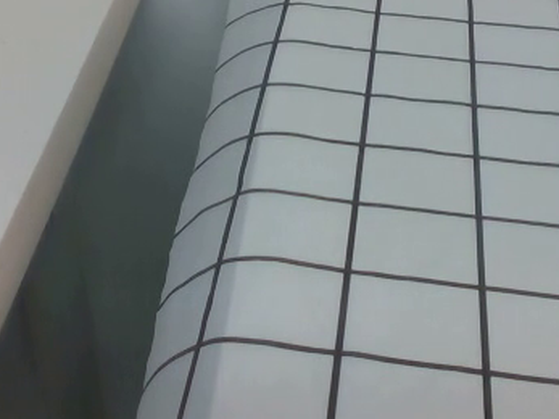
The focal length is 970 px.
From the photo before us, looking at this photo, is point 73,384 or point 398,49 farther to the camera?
point 73,384

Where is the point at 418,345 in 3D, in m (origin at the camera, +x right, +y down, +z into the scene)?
(0.046, 0.045, 0.321)

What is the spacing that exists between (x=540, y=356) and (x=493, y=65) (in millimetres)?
184

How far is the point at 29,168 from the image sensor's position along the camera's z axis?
1.253ft

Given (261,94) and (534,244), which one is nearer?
(534,244)

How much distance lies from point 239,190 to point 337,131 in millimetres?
58

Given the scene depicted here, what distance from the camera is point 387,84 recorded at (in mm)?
443

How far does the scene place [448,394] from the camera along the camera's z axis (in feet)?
1.006

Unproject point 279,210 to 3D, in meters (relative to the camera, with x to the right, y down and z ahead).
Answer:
(0.000, 0.000, 0.371)

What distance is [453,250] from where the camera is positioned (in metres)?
0.358

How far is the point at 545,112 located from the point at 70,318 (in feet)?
1.294

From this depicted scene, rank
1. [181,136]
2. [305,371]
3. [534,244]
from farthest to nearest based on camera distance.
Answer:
[181,136] > [534,244] > [305,371]

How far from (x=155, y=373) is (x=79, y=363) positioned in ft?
1.357

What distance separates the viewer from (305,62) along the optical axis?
455 millimetres

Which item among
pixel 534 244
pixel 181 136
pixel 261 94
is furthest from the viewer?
pixel 181 136

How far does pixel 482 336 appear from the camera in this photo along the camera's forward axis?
327 millimetres

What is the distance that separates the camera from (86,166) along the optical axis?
25.98 inches

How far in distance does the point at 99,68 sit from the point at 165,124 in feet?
0.565

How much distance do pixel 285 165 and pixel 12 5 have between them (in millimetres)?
179

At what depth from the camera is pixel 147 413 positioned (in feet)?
1.033

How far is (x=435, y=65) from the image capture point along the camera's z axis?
458 mm

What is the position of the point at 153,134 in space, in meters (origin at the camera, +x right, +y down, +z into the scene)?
(-0.083, -0.049, 0.640)

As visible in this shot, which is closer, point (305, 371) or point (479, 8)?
point (305, 371)
